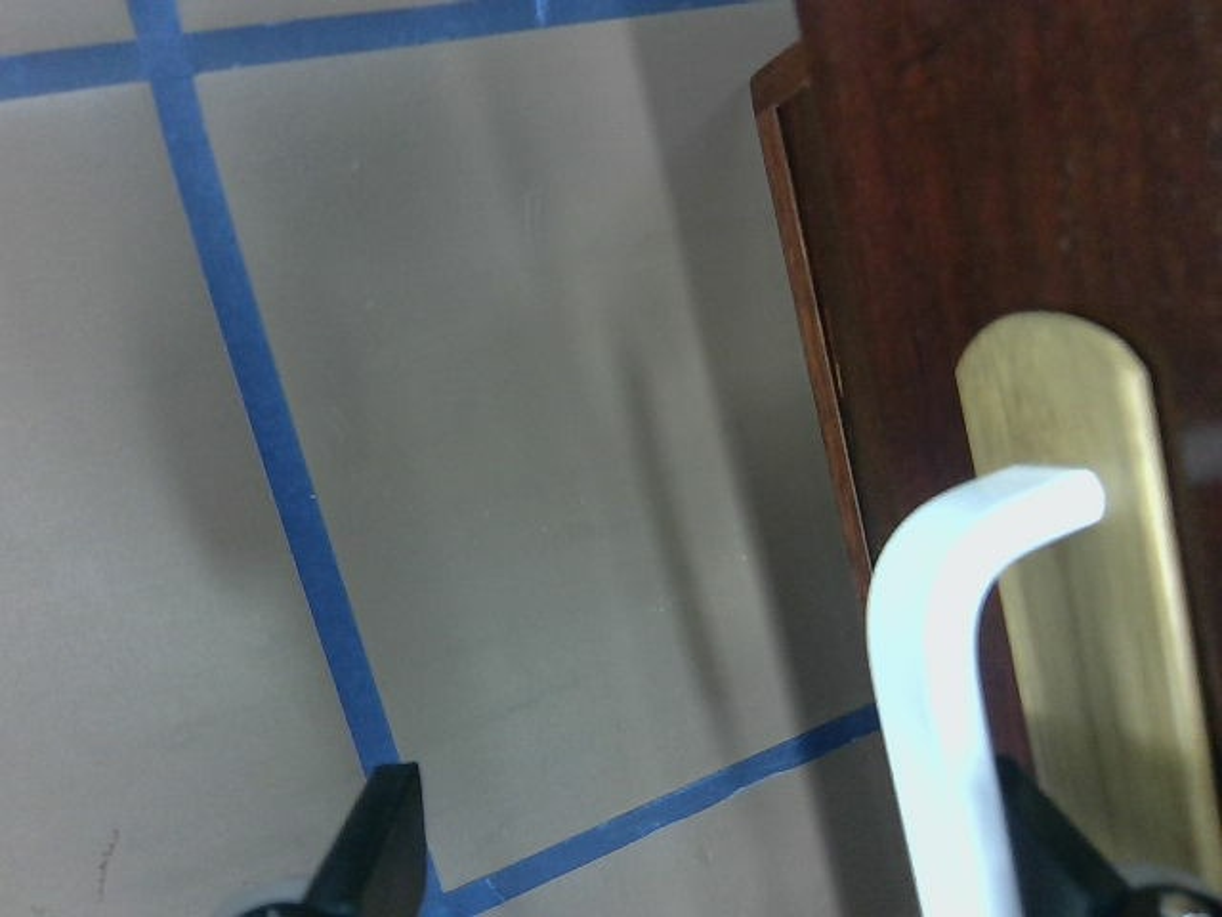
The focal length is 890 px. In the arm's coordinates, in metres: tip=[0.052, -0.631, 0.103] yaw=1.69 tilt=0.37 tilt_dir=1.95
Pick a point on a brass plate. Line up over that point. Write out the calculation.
Brass plate: pixel (1054, 392)
Spot straight below the gripper: (533, 653)
Error right in the image ≈ 0.042 m
Error up in the image ≈ 0.067 m
Image right, in the arm's axes = (cos(yaw), sin(yaw)) = (cos(1.69), sin(1.69)) = (-0.119, 0.993)
Image up, in the arm's axes = (-sin(yaw), cos(yaw)) = (-0.993, -0.119)
Move = error right * image right + error up * image up = 0.042 * (-0.119, 0.993) + 0.067 * (-0.993, -0.119) = (-0.072, 0.034) m
Goal = tip + move = (0.052, -0.631) + (-0.072, 0.034) = (-0.020, -0.597) m
Distance to move = sqrt((-0.072)^2 + 0.034^2) = 0.080 m
Lined up before the move (within 0.02 m)? 0.080 >= 0.02, so no
